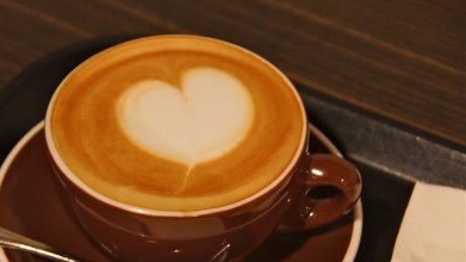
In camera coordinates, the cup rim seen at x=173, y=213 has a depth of 37.7 cm.
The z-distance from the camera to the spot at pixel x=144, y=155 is 40.0 cm.
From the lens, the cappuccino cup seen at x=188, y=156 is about 40.0 cm away.
